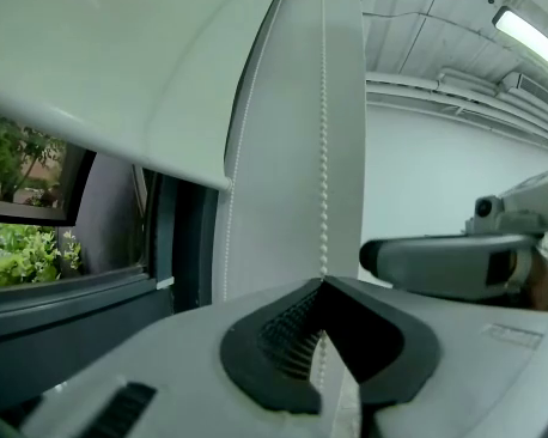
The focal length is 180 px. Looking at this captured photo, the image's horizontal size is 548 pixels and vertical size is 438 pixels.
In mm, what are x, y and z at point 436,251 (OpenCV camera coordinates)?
(79, 20, 68)

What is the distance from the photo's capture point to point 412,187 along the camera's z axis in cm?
145.5

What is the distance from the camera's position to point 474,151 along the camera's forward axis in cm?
119.1

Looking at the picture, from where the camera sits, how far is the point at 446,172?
1328 mm

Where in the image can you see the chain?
(323, 127)

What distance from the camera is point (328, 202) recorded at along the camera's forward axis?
25.1cm

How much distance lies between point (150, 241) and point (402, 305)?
0.934ft

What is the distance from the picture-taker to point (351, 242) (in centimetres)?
24.2

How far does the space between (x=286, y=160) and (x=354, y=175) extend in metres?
0.107

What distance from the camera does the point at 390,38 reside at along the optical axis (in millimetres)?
900

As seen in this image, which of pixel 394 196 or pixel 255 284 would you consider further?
pixel 394 196

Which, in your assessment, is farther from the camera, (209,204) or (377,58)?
(377,58)

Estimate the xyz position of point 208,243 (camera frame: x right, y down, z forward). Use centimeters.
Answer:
(-10.2, 3.9, 28.6)

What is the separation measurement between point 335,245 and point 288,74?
31.2cm

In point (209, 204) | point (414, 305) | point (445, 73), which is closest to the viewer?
point (414, 305)

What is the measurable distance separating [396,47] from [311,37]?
1.722 metres

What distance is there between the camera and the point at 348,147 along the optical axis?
0.241m

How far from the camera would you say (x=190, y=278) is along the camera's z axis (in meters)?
0.274
